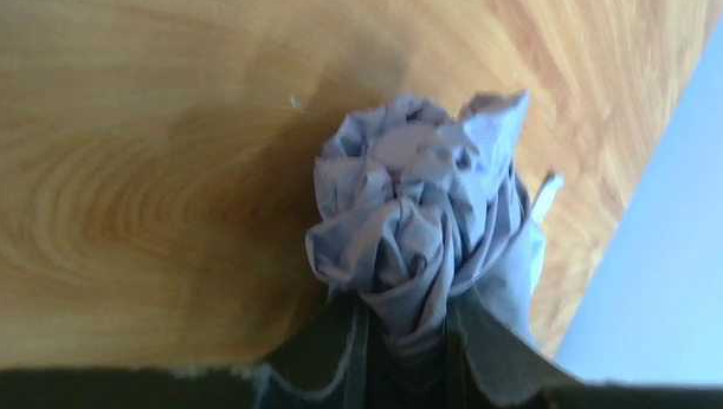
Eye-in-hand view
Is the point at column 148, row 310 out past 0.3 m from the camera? No.
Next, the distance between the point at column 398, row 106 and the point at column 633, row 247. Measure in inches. 27.0
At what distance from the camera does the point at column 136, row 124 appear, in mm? 100
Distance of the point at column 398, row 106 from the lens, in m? 0.131
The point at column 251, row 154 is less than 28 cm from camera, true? Yes.
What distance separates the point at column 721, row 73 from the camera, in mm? 660
